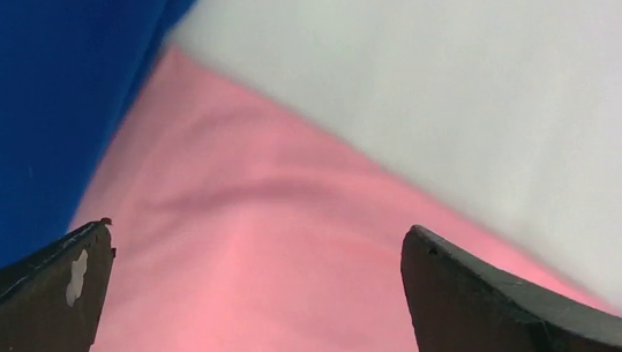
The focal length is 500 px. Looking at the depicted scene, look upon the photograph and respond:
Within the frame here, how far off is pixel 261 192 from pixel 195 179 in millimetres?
36

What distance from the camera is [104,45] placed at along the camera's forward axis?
0.200m

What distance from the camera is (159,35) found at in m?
0.224

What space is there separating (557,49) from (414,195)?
13.3cm

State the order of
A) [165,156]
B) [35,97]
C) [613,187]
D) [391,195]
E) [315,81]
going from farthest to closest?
[613,187], [391,195], [315,81], [165,156], [35,97]

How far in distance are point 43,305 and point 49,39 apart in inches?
5.33

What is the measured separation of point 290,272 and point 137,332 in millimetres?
86

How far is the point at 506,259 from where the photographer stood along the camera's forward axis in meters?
0.331

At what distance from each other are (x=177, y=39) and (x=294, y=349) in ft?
0.583

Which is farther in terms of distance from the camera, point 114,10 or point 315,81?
point 315,81

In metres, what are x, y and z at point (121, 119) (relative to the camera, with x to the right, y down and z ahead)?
(-0.088, -0.026, 0.223)

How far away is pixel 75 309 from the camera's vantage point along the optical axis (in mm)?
115

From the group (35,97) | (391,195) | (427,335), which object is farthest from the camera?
(391,195)

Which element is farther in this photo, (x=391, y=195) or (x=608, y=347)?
(x=391, y=195)

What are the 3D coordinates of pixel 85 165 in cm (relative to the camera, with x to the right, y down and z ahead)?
(-9.8, -0.4, 20.7)

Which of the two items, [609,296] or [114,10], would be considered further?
[609,296]

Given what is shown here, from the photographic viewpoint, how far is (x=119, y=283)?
0.782 ft

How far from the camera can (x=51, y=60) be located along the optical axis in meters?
0.193

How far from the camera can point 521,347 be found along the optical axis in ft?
0.281

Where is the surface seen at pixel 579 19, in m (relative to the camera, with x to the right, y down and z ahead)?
(0.167, -0.099, 0.332)

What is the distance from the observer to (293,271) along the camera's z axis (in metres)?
0.275

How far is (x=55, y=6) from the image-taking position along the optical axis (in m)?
0.191

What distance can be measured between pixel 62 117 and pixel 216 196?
8.6cm
